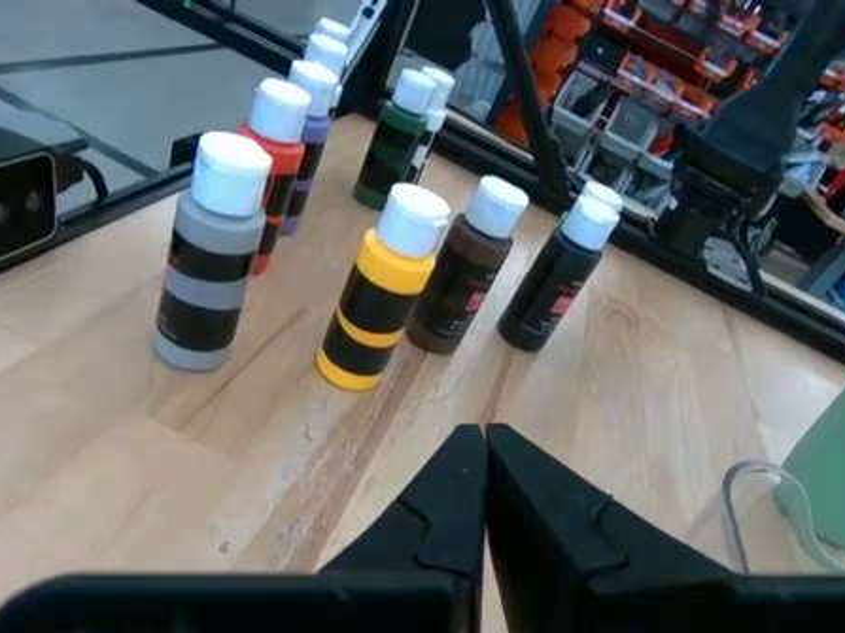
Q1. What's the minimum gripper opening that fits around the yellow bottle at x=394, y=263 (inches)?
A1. Looks like 1.1 in.

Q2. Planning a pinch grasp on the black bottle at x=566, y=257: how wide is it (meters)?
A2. The black bottle at x=566, y=257: about 0.032 m.

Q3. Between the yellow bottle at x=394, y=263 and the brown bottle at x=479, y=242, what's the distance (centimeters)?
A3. About 6.6 cm, straight-line.

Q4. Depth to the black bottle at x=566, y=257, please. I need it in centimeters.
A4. About 35.3 cm from the camera.

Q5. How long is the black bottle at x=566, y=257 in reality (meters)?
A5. I'd put the black bottle at x=566, y=257 at 0.098 m.

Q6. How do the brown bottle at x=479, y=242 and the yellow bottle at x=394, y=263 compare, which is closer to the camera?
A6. Closer: the yellow bottle

